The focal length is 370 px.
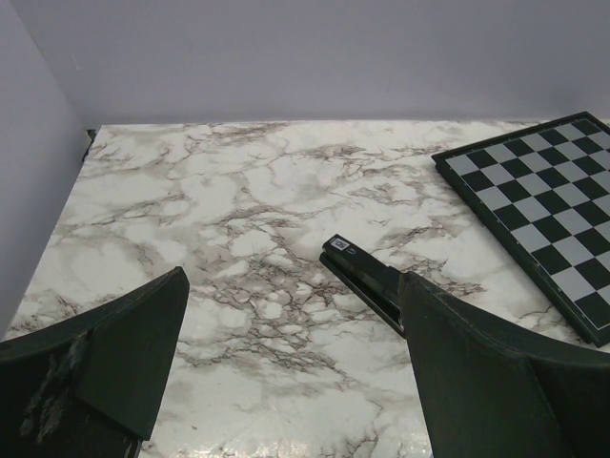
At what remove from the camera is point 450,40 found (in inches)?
21.52

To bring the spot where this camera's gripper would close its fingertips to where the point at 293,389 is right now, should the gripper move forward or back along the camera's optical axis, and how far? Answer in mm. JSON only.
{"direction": "forward", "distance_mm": 227}

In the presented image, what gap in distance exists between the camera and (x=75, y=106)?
607 millimetres

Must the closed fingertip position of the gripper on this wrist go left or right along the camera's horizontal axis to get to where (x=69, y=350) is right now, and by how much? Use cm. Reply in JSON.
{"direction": "left", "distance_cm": 4.3}

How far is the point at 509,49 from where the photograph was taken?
1.836ft

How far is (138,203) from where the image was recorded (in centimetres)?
52.0

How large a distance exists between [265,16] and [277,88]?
4.27 inches

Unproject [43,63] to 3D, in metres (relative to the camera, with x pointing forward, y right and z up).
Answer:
(0.542, -0.388, 0.249)

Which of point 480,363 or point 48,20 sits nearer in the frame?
point 480,363

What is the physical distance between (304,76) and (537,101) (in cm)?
40.0

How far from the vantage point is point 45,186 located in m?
0.529

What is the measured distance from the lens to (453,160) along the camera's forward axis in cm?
55.2

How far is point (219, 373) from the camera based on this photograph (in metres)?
0.385

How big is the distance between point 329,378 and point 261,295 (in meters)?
0.121

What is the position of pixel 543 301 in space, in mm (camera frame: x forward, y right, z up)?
(439, 280, -80)

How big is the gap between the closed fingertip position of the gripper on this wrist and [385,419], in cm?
27.9

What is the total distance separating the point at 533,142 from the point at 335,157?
0.310 metres

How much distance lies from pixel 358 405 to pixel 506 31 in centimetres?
54.9

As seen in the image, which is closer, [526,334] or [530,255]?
[526,334]

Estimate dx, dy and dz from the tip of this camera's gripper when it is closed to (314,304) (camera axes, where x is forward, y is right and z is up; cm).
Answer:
(28.3, 1.4, -6.4)

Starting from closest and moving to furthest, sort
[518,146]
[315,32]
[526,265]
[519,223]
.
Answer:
[526,265] → [519,223] → [315,32] → [518,146]

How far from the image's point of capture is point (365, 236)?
19.37 inches

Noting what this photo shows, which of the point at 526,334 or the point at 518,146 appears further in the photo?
the point at 518,146

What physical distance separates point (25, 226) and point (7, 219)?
0.094 feet

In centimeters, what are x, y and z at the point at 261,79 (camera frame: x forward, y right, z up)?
(58.7, -7.3, 24.3)

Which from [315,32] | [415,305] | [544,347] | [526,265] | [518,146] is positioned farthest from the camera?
[518,146]

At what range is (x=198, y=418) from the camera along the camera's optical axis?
0.359 meters
